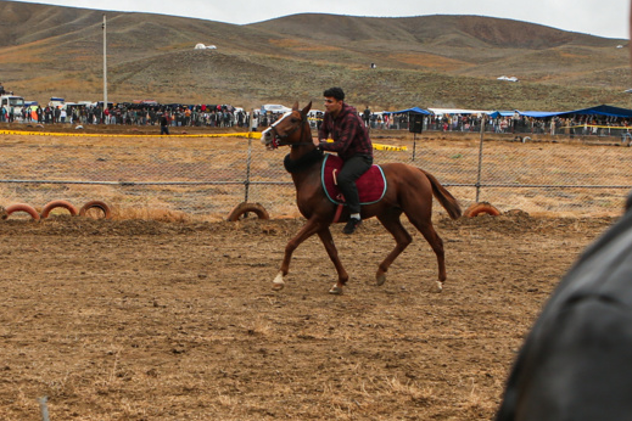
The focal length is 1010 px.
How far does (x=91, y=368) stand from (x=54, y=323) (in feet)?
5.51

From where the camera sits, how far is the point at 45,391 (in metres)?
6.53

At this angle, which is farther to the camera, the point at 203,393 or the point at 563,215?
the point at 563,215

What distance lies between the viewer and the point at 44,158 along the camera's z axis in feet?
104

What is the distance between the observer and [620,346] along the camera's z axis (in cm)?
110

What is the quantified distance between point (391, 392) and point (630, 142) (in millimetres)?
49931

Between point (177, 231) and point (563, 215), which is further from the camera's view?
point (563, 215)

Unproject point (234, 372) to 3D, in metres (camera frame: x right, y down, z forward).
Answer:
(-0.60, 1.19, 7.26)

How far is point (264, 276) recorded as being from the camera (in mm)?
11865

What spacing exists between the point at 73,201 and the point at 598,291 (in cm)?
2061

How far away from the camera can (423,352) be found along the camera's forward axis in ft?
27.0

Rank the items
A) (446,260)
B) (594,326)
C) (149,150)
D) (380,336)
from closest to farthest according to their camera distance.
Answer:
1. (594,326)
2. (380,336)
3. (446,260)
4. (149,150)

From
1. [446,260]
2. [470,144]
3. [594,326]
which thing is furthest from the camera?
[470,144]

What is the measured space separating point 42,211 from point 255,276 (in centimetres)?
591

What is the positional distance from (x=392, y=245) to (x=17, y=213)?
6.62 metres

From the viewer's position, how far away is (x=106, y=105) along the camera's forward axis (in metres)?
65.5

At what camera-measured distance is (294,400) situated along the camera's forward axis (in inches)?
260

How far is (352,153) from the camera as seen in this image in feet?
38.0

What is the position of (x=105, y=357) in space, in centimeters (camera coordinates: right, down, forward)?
(-162, 113, 759)

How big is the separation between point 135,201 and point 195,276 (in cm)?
983

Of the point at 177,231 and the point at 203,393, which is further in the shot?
the point at 177,231

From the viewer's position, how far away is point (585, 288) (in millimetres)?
1149

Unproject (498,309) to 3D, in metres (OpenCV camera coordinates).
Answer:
(1.82, 1.01, 10.34)
